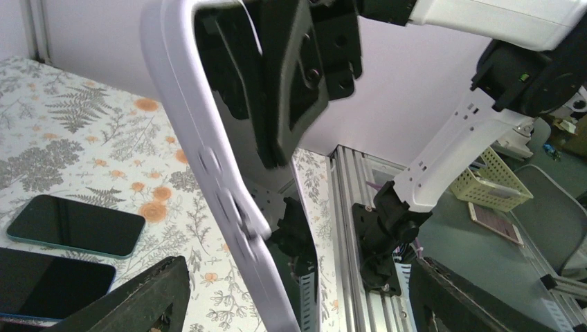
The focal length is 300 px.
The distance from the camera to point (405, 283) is 21.8 in.
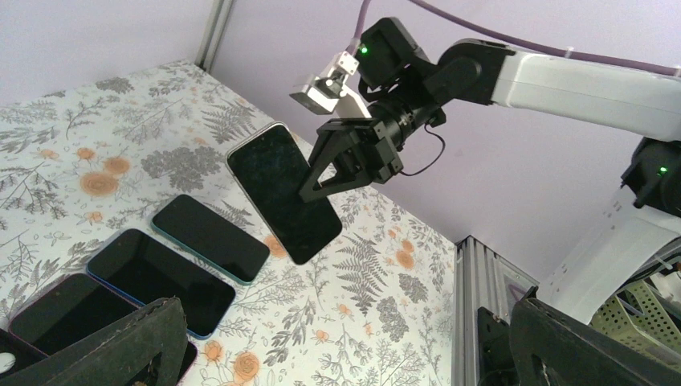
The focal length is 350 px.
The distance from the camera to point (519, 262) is 32.4 in.
